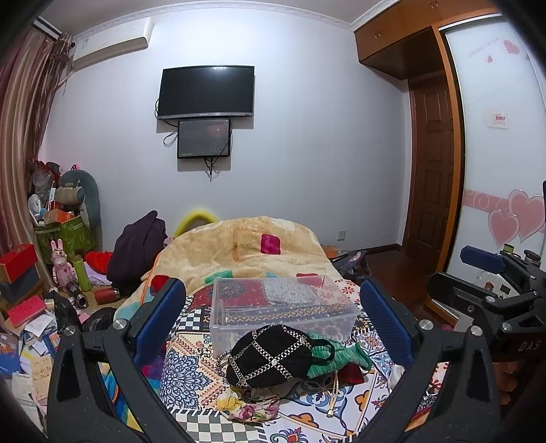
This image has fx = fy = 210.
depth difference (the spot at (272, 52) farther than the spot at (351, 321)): 3.5ft
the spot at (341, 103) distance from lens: 5.4ft
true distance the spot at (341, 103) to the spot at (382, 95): 2.0ft
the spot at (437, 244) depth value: 5.3ft
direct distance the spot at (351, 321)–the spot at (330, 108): 5.9ft
